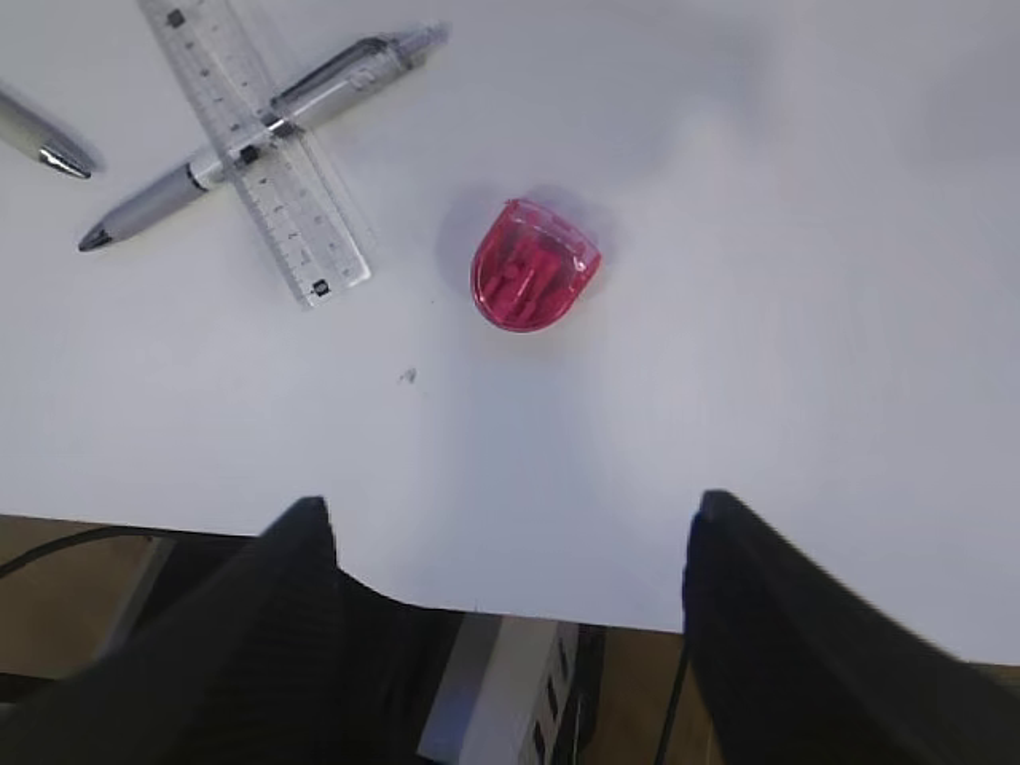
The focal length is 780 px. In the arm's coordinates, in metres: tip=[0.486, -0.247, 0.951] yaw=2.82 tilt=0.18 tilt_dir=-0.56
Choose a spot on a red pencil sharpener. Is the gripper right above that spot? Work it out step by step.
Red pencil sharpener: at (533, 266)
Spot straight below the gripper: (575, 267)
Offset right in the picture ≈ -0.014 m
Offset up in the picture ≈ 0.000 m
Picture right, in the arm's axes = (cos(yaw), sin(yaw)) = (cos(2.82), sin(2.82)) = (-0.949, 0.316)
Picture up, in the arm's axes = (-sin(yaw), cos(yaw)) = (-0.316, -0.949)
Move = offset right × picture right + offset up × picture up = -0.014 × (-0.949, 0.316) + 0.000 × (-0.316, -0.949) = (0.013, -0.004) m
Target = tip + move = (0.486, -0.247) + (0.013, -0.004) = (0.499, -0.251) m
Distance to move = √(0.013² + (-0.004)²) = 0.014 m
Lined up (within 0.02 m)? 0.014 < 0.02, so yes
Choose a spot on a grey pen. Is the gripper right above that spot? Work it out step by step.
Grey pen: at (26, 131)
Spot straight below the gripper: (575, 267)
Offset right in the picture ≈ -0.193 m
Offset up in the picture ≈ 0.038 m
Picture right, in the arm's axes = (cos(yaw), sin(yaw)) = (cos(2.82), sin(2.82)) = (-0.949, 0.316)
Picture up, in the arm's axes = (-sin(yaw), cos(yaw)) = (-0.316, -0.949)
Move = offset right × picture right + offset up × picture up = -0.193 × (-0.949, 0.316) + 0.038 × (-0.316, -0.949) = (0.171, -0.097) m
Target = tip + move = (0.486, -0.247) + (0.171, -0.097) = (0.657, -0.344) m
Distance to move = √(0.171² + (-0.097)²) = 0.197 m
Lined up (within 0.02 m)? 0.197 ≥ 0.02, so no
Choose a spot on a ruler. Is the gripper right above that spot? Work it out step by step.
Ruler: at (298, 206)
Spot straight below the gripper: (575, 267)
Offset right in the picture ≈ -0.095 m
Offset up in the picture ≈ 0.016 m
Picture right, in the arm's axes = (cos(yaw), sin(yaw)) = (cos(2.82), sin(2.82)) = (-0.949, 0.316)
Picture up, in the arm's axes = (-sin(yaw), cos(yaw)) = (-0.316, -0.949)
Move = offset right × picture right + offset up × picture up = -0.095 × (-0.949, 0.316) + 0.016 × (-0.316, -0.949) = (0.085, -0.045) m
Target = tip + move = (0.486, -0.247) + (0.085, -0.045) = (0.571, -0.292) m
Distance to move = √(0.085² + (-0.045)²) = 0.096 m
Lined up (within 0.02 m)? 0.096 ≥ 0.02, so no
